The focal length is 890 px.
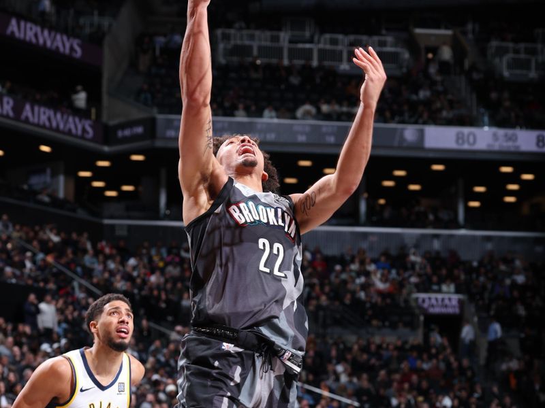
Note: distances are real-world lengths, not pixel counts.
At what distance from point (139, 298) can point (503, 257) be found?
15.5 meters

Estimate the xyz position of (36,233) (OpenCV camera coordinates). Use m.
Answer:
(-6.47, 0.81, 24.48)

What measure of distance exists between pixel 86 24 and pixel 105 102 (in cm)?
342

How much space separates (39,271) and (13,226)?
164 inches

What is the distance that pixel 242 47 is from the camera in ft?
120

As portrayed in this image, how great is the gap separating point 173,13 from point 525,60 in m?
15.7

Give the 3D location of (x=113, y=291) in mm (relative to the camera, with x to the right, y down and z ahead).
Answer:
(-3800, 2091, 21344)

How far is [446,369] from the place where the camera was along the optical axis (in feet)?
75.9

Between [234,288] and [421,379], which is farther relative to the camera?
[421,379]

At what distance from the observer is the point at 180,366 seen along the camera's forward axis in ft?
14.7

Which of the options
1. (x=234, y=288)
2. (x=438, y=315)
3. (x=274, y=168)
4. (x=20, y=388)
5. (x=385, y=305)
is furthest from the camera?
(x=438, y=315)

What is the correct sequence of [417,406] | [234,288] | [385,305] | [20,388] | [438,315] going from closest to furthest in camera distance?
[234,288] < [20,388] < [417,406] < [385,305] < [438,315]

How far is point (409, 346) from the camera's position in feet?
78.9

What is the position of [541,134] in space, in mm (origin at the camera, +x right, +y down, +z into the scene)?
(9953, -2586, 33094)

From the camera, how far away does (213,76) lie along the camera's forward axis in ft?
110

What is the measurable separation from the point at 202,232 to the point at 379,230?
30.1 meters

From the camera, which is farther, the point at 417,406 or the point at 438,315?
the point at 438,315

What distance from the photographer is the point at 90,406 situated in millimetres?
6629

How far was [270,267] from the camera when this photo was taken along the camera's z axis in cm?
453

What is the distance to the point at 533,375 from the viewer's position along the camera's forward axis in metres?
24.7

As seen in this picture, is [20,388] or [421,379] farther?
[421,379]

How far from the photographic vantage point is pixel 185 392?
14.2ft

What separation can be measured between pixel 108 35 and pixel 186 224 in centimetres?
3088
